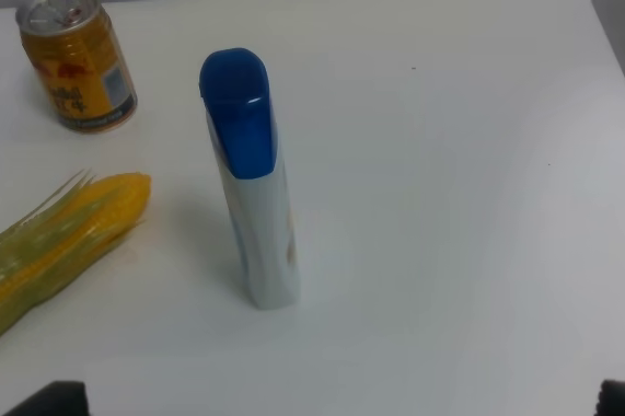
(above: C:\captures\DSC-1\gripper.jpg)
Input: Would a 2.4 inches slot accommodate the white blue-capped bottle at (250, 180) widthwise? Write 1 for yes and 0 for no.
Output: 1
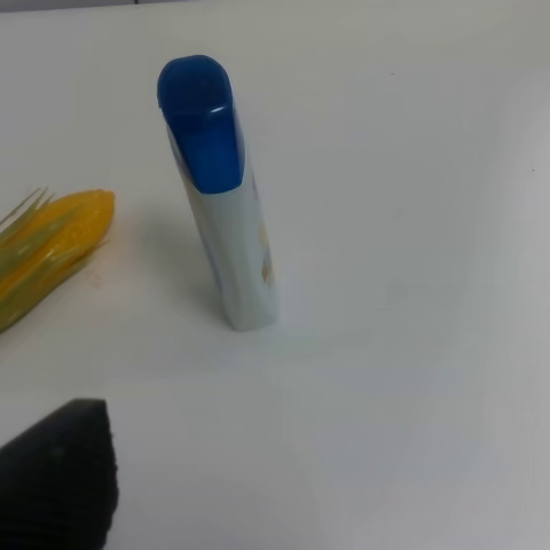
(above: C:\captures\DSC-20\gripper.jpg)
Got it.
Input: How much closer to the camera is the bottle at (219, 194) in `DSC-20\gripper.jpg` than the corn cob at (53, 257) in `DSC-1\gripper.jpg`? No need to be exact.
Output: 4 inches
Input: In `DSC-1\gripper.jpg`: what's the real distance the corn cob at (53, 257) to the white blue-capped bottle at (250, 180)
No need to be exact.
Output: 7 inches
